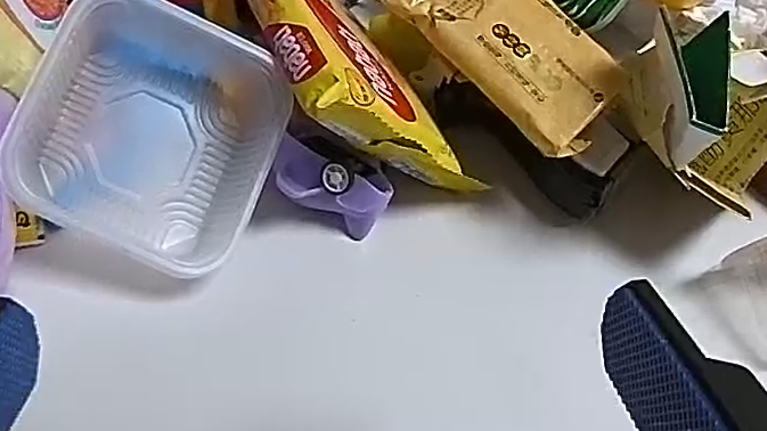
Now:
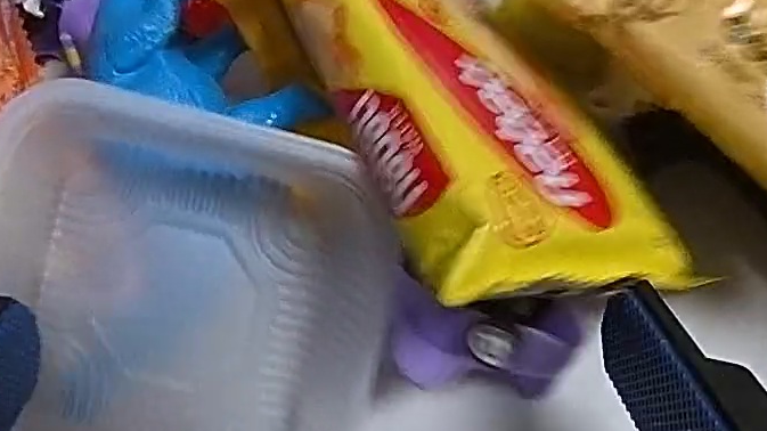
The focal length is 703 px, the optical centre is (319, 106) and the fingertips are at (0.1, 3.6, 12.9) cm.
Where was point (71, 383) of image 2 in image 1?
[65, 183]
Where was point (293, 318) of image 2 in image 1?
[212, 167]
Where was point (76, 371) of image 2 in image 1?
[70, 175]
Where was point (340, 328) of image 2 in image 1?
[242, 170]
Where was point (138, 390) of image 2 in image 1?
[107, 194]
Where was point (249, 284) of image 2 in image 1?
[190, 141]
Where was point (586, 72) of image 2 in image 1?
[414, 59]
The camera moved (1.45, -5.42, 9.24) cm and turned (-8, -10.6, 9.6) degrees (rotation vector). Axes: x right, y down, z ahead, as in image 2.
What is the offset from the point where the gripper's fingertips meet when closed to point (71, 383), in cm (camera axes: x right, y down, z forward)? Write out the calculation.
Match in image 1: (65, 183)
Lens distortion: large, but it mostly cancels out here
Corrected for the turn = (65, 183) rotated by (8, 10.6, -9.6) degrees = (213, 112)
Disparity in y = 112 − 383 = -271 px
Pixels from centre = 112 − 106 = 6 px
Depth = (focal length × move down − pixels from centre × move ahead) ÷ disparity = (703 × (-5.42) − 6 × 9.24) ÷ (-271) = (-3810.26 − 55.44) ÷ (-271) = -3865.7 ÷ (-271) = 14.3 cm
Right of the camera ≈ -5.6 cm
Down from the camera ≈ 6.3 cm
From the fingertips = (right, down, depth) − fingertips = (-5.6, 6.3, 14.3) − (0.1, 3.6, 12.9) = (-5.7, 2.7, 1.4) cm
If I closed now, would that point be between the fingertips? no
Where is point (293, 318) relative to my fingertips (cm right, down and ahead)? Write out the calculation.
Match in image 1: (212, 167)
Lens distortion: small
Corrected for the turn = (212, 167) rotated by (8, 10.6, -9.6) degrees = (346, 75)
Disparity in y = 75 − 318 = -243 px
Pixels from centre = 75 − 106 = -31 px
Depth = (focal length × move down − pixels from centre × move ahead) ÷ disparity = (703 × (-5.42) − (-31) × 9.24) ÷ (-243) = (-3810.26 − (-286.44)) ÷ (-243) = -3523.82 ÷ (-243) = 14.5 cm
Right of the camera = (x − centre x) × depth ÷ focal length = (293 − 319) × 14.5 ÷ 703 = -0.5 cm
Down from the camera = (y − centre y) × depth ÷ focal length = (318 − 106) × 14.5 ÷ 703 = 4.4 cm
From the fingertips = (right, down, depth) − fingertips = (-0.5, 4.4, 14.5) − (0.1, 3.6, 12.9) = (-0.6, 0.8, 1.6) cm
If I closed now, would that point be between the fingertips? maybe
